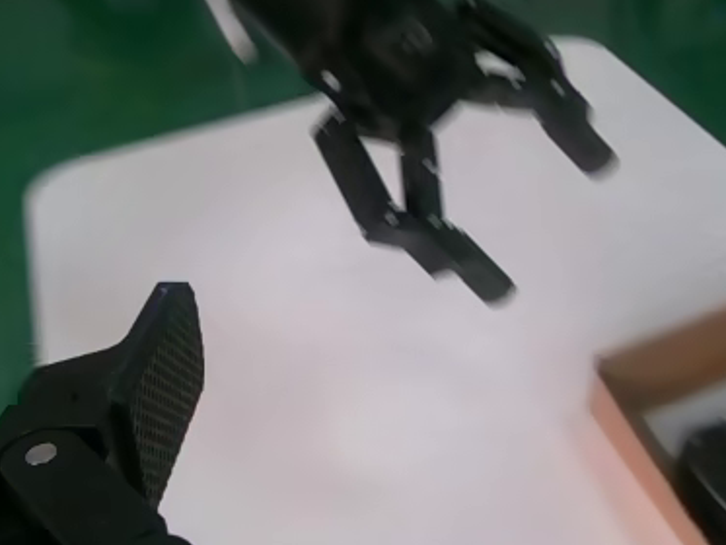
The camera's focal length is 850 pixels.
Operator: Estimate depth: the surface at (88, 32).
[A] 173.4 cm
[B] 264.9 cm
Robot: [B] 264.9 cm
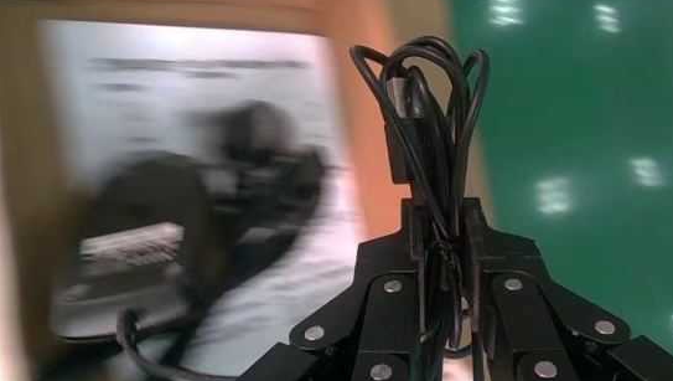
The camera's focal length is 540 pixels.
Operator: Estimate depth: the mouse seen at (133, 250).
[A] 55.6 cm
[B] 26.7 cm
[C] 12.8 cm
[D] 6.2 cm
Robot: [B] 26.7 cm
